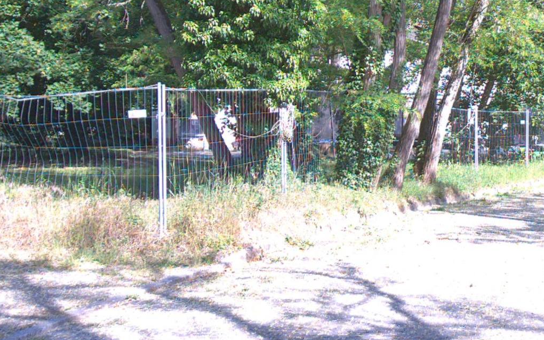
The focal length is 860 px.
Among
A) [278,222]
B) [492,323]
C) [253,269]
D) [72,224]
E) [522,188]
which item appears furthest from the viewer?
[522,188]

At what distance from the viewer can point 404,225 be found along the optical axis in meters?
13.9

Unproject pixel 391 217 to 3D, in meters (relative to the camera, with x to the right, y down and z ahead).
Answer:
(2.18, 0.83, 15.66)

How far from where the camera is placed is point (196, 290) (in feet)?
29.0

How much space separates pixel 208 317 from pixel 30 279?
9.20ft

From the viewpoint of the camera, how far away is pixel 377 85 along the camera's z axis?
1521cm

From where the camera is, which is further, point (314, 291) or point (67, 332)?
point (314, 291)

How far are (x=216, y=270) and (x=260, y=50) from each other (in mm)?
4521

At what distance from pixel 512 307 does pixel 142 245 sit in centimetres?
509

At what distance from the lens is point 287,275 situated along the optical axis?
9376 mm

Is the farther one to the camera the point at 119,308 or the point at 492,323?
the point at 119,308

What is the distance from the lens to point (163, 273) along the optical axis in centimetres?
977

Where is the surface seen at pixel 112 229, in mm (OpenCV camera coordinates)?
(-1958, 700, 10993)

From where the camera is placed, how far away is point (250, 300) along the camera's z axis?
7971mm

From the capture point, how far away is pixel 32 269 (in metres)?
9.92

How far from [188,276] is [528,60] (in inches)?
754

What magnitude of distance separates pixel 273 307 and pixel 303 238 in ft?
14.7

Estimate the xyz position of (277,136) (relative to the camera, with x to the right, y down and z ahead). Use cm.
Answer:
(10, -56, 1512)

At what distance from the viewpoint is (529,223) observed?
13722 millimetres

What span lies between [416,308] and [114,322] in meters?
2.55

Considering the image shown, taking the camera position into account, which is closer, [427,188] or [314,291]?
[314,291]

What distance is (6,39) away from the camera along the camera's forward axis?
29.4 m

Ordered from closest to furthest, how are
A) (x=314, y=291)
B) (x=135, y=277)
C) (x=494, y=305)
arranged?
(x=494, y=305), (x=314, y=291), (x=135, y=277)
